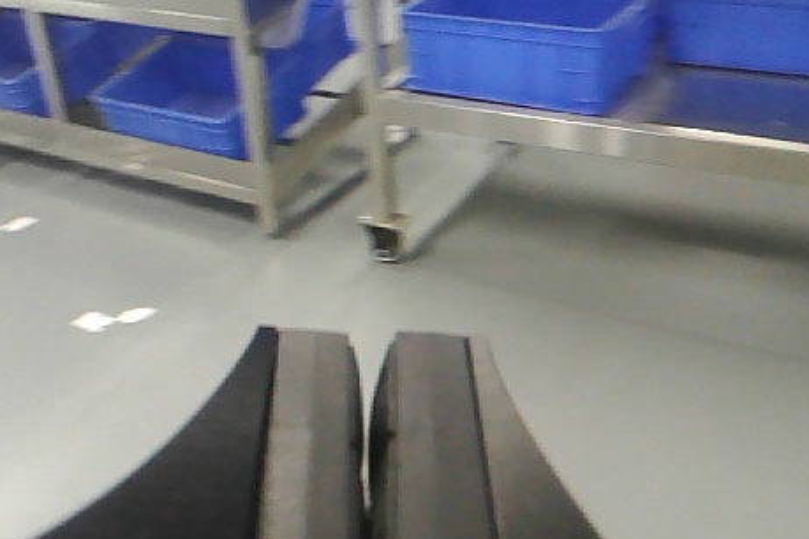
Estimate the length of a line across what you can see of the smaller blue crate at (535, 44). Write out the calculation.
True size ≈ 47.8 cm
Edges: (408, 36), (650, 53)
Size in the image = √((650 − 408)² + (53 − 36)²) = 243 px
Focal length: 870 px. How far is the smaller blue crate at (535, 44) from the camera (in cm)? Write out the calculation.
Depth = focal length × true size ÷ size in the image = 870 × 47.8 ÷ 243 = 171.1 cm
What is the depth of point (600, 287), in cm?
177.5
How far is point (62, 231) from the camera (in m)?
2.13
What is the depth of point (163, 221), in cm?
215.5
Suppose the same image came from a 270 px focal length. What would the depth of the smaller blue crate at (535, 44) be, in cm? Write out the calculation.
Depth = focal length × true size ÷ size in the image = 270 × 47.8 ÷ 243 = 53.1 cm
